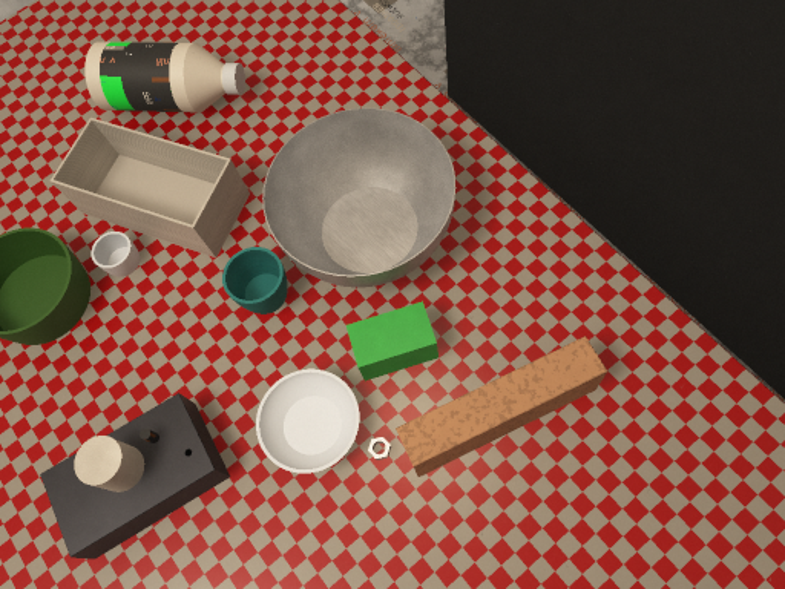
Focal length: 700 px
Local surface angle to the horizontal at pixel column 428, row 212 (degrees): 47
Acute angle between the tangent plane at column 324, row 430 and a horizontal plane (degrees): 0
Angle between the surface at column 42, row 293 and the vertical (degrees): 90
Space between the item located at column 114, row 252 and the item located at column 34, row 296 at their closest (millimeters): 13
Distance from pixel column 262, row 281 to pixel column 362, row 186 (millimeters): 131
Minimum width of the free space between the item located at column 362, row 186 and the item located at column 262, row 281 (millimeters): 9
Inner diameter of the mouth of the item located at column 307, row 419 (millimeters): 79
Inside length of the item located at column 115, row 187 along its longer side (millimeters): 147
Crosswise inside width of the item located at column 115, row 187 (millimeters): 69
